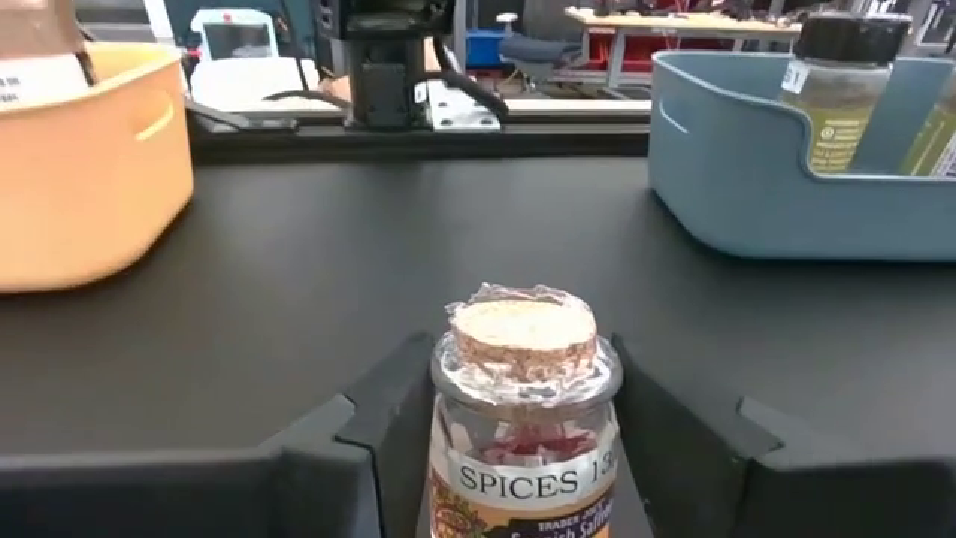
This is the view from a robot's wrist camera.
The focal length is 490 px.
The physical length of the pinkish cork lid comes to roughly 2.5 centimeters.
